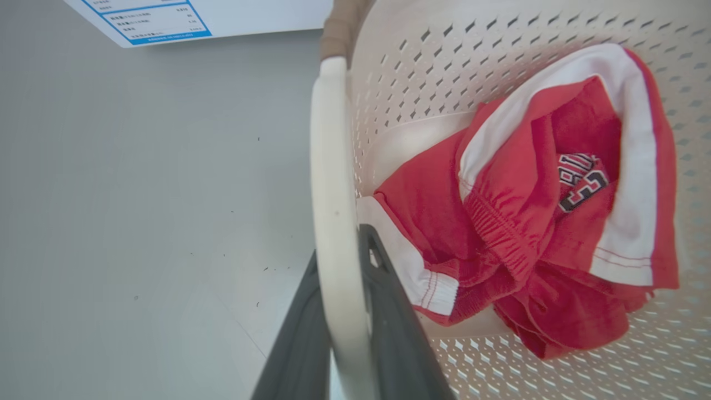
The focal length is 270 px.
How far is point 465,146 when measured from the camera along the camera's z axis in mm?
189

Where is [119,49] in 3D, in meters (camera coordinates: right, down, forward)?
(-0.216, -0.132, 0.239)

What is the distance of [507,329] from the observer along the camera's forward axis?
205 mm

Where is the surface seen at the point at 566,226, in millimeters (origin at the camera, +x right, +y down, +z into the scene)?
(133, 22, 164)

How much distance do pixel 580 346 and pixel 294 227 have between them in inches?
8.71

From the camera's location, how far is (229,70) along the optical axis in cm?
23.9

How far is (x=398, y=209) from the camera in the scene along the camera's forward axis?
0.626 feet

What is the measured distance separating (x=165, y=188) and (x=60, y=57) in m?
0.168

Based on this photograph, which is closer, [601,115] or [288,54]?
[601,115]

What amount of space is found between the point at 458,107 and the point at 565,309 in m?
0.162

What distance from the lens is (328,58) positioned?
0.085 metres

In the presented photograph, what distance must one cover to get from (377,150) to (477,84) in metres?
0.085

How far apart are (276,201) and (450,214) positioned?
14.1 cm

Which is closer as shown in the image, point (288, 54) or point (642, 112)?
point (642, 112)

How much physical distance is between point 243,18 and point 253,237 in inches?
7.02

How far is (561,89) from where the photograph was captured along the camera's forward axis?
15.9 centimetres

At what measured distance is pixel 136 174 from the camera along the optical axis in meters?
0.233

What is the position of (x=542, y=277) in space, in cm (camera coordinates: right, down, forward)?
(13.5, 6.2, 18.9)

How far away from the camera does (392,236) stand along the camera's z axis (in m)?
0.167

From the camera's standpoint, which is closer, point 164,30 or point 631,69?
point 631,69

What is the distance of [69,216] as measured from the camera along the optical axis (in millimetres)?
230
